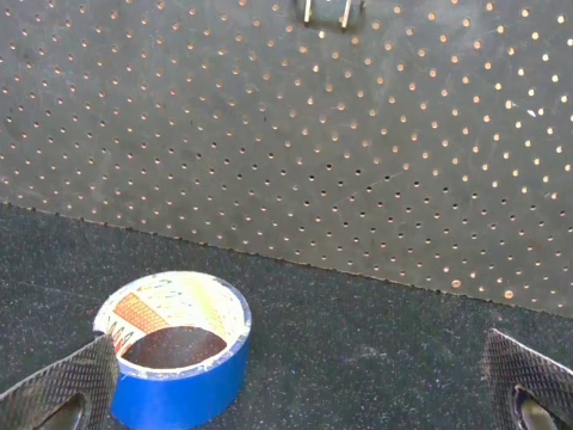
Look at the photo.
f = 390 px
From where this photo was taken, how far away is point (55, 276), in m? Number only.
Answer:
0.326
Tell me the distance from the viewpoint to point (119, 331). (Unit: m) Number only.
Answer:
0.258
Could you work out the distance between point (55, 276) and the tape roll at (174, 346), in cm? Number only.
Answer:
12.7
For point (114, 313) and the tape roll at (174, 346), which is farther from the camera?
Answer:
tape roll at (174, 346)
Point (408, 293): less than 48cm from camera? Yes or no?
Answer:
Yes.
